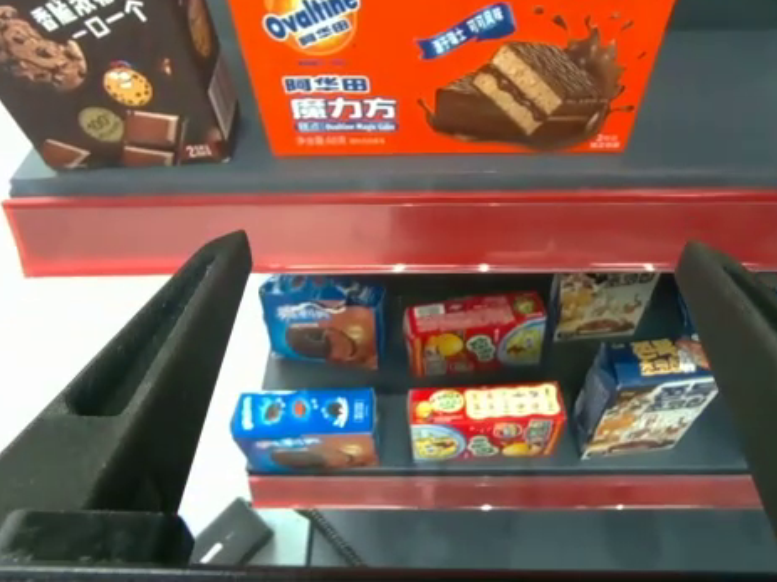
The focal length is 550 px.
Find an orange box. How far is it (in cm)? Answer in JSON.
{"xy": [453, 62], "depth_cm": 22.8}
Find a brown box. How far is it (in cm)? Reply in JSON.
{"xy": [83, 62], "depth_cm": 22.4}
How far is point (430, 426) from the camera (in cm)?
52.0
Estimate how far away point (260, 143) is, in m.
0.271
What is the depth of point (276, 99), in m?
0.242
